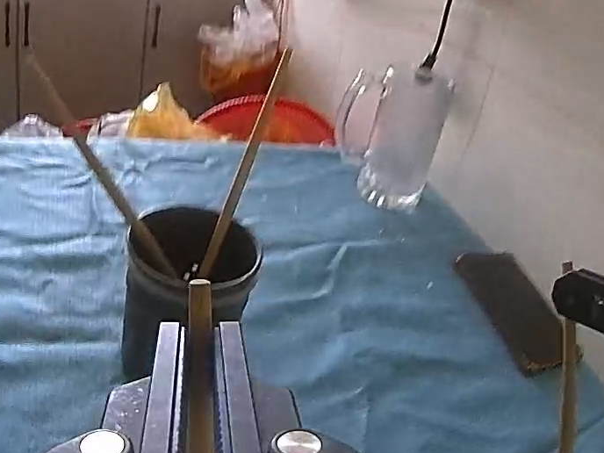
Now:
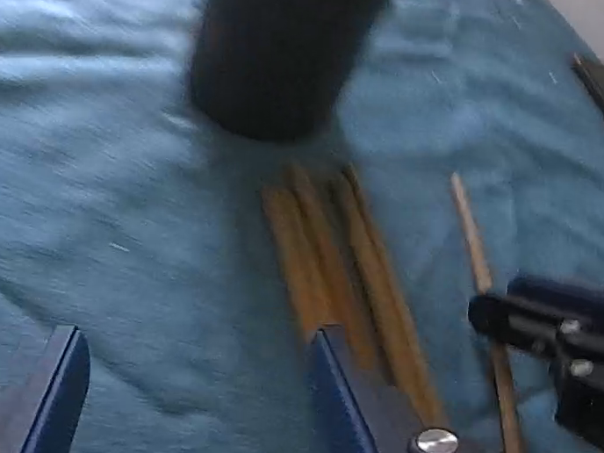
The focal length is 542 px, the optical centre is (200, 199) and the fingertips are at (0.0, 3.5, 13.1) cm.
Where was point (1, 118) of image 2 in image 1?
[4, 390]
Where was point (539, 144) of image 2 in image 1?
[401, 354]
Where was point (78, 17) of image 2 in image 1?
[49, 310]
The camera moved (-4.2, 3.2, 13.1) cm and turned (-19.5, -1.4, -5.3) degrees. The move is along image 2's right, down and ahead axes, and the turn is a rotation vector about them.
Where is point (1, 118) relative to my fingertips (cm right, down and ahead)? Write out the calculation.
Match in image 1: (4, 390)
Lens distortion: too large to triangulate
Depth: about 21.2 cm
Right of the camera: about -8.3 cm
Down from the camera: about -3.4 cm
From the fingertips = (right, down, depth) - fingertips = (-8.3, -3.4, 21.2) - (0.0, 3.5, 13.1) = (-8.3, -6.9, 8.1) cm
Would the fingertips close on that exact spot? no
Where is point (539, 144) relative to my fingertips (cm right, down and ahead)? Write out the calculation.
Match in image 1: (401, 354)
Lens distortion: too large to triangulate
Depth: about 28.1 cm
Right of the camera: about 20.6 cm
Down from the camera: about -3.3 cm
From the fingertips = (right, down, depth) - fingertips = (20.6, -3.3, 28.1) - (0.0, 3.5, 13.1) = (20.6, -6.8, 15.0) cm
Would the fingertips close on that exact spot? no
